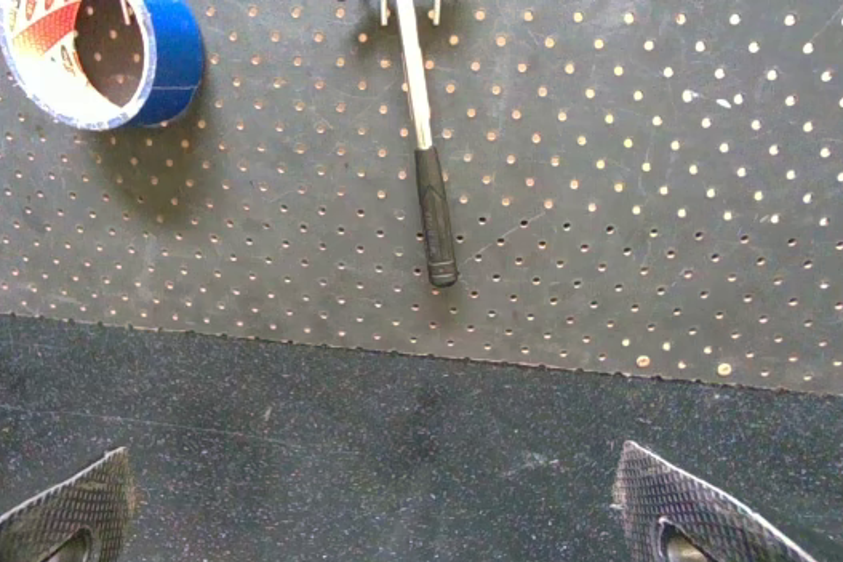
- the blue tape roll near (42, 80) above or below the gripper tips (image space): above
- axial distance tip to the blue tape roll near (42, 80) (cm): 23.9
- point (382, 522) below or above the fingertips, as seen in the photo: below
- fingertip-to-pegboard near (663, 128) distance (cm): 27.7
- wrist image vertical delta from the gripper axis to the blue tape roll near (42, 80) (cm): up: 4.0
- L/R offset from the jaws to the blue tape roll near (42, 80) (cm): left: 19.3
